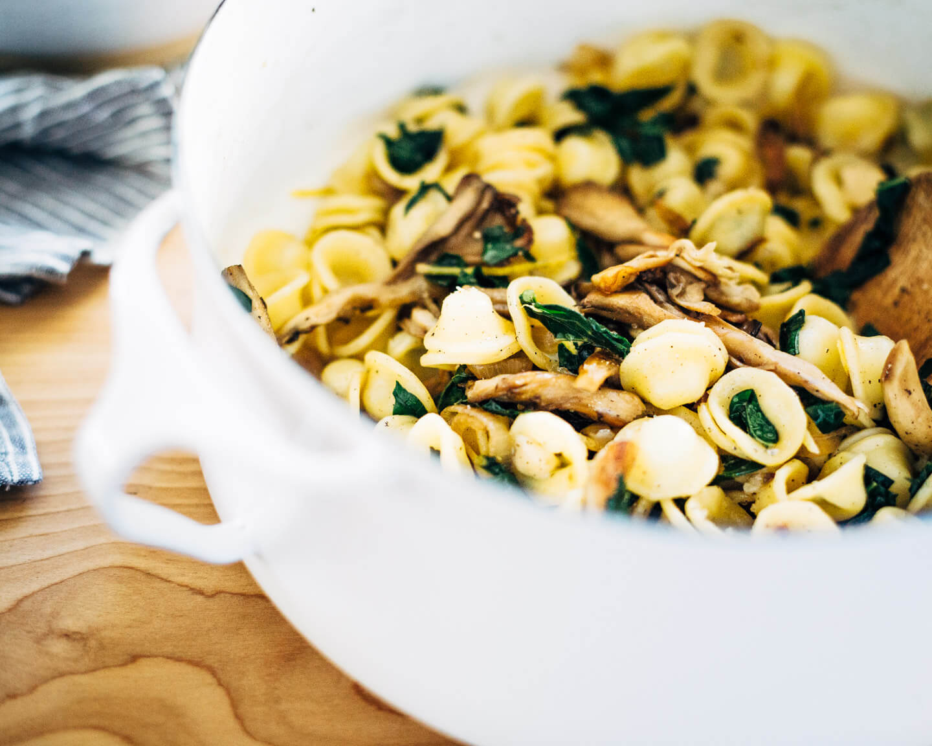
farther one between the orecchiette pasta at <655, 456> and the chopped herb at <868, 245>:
chopped herb
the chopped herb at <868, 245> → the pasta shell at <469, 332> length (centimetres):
12.1
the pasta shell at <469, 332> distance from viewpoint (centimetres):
24.8
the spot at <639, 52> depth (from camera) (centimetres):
32.3
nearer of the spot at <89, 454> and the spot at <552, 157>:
spot at <89, 454>
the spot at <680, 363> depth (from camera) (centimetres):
23.9
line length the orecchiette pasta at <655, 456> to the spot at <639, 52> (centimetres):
15.2
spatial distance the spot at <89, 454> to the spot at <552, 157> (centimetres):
17.9
